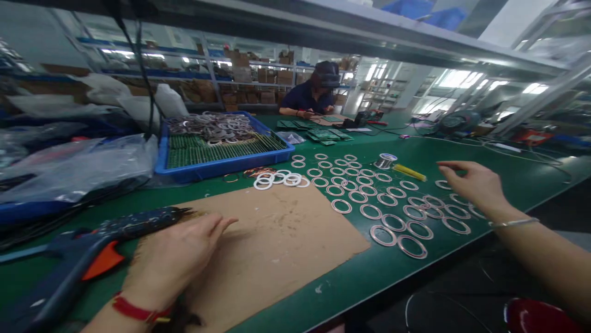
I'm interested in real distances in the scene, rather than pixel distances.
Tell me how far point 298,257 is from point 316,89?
4.324ft

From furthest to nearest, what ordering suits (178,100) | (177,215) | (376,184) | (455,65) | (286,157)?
(178,100) → (455,65) → (286,157) → (376,184) → (177,215)

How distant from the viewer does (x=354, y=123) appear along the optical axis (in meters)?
0.973

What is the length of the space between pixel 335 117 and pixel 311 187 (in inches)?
39.46

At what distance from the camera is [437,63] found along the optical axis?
60.4 centimetres

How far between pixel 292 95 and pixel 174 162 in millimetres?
1065

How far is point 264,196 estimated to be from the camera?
369 millimetres

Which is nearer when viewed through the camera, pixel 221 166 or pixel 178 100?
pixel 221 166

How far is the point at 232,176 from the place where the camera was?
440mm

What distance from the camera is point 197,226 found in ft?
0.589

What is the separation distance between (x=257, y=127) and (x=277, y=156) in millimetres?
284

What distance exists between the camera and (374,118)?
1.255 metres

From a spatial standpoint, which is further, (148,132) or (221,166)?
(148,132)

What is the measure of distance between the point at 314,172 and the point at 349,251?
281 mm

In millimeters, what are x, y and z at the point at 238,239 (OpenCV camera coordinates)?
(-109, 187, 273)

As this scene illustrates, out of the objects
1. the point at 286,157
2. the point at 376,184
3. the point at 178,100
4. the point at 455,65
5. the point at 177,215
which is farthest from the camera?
the point at 178,100

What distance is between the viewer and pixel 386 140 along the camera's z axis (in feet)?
2.671

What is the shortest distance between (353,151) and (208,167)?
56.8cm

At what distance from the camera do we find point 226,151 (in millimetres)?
461

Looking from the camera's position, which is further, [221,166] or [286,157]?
[286,157]

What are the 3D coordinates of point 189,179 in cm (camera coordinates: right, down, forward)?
(-29.4, 5.3, 39.7)

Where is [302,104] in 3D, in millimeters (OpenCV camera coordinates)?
(47, -655, 1185)

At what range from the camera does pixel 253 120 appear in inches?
28.36
